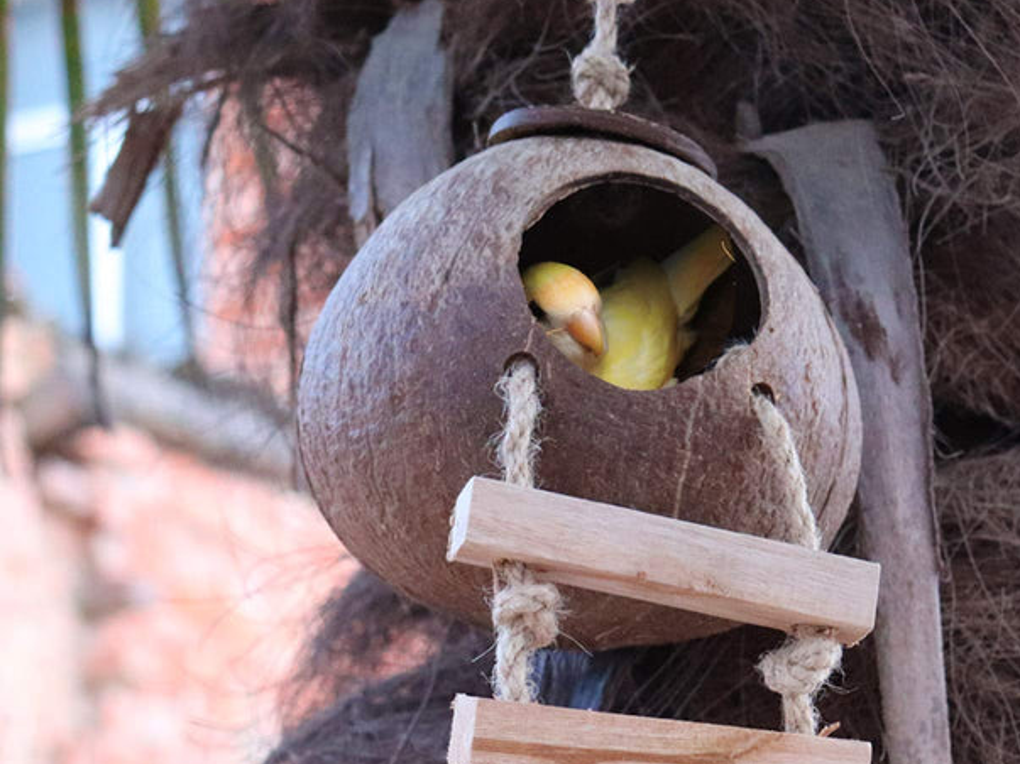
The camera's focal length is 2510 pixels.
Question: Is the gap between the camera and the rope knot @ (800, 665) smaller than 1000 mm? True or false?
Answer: true

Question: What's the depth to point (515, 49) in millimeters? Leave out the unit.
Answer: 762

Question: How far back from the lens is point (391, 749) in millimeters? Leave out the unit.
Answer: 741

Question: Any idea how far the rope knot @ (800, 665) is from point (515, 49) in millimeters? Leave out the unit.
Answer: 262

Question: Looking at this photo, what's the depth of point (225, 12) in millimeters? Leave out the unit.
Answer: 794

